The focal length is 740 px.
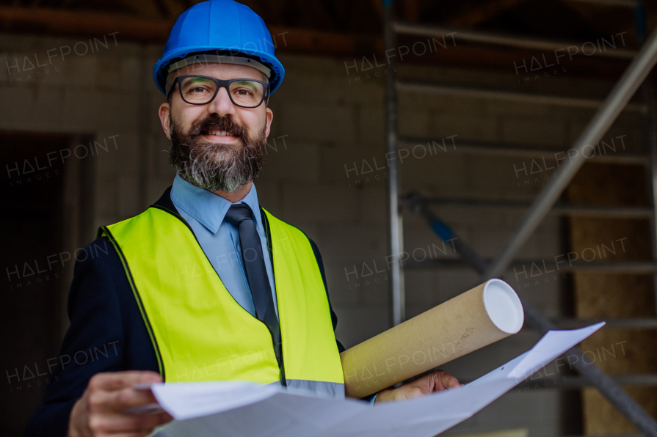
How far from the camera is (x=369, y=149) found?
15.3 ft

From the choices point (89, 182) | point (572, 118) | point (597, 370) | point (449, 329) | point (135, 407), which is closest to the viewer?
point (135, 407)

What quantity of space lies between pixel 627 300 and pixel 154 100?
3.44 meters

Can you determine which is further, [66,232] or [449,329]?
[66,232]

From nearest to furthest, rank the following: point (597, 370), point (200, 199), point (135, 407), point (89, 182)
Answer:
point (135, 407), point (200, 199), point (597, 370), point (89, 182)

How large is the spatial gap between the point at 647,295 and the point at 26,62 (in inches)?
170

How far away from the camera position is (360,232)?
4.59 metres

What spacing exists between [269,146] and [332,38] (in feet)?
2.50

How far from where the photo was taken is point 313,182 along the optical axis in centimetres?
452

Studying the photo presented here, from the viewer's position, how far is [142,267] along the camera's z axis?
131 centimetres

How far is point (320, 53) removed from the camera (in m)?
4.51

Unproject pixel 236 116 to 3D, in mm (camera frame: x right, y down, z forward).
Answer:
(-181, -200, 1447)

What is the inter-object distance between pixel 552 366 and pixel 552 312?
406mm

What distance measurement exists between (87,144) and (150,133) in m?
0.38

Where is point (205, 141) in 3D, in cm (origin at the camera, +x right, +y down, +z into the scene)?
(-24, -15, 143)

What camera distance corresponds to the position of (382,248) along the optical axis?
15.2 feet

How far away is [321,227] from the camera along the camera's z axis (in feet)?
14.8

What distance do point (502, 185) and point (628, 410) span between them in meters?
2.71

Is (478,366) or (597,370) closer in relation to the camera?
(597,370)

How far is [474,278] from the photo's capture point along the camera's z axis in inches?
189

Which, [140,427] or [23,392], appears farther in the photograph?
[23,392]

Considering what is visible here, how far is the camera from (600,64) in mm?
5059

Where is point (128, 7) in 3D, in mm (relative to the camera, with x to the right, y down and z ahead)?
(-1419, -1500, 5282)
